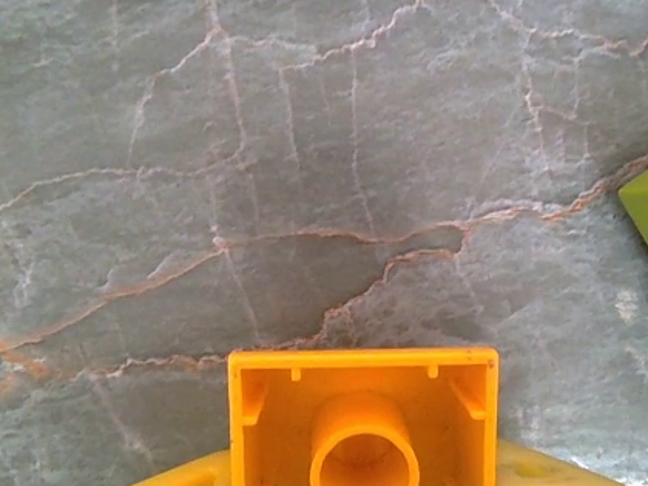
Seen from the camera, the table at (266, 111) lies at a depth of 9.2 centimetres.
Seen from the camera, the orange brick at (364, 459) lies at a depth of 8.2 centimetres.
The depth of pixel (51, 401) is 9.4 centimetres.
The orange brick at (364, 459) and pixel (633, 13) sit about 7.8 centimetres from each other.
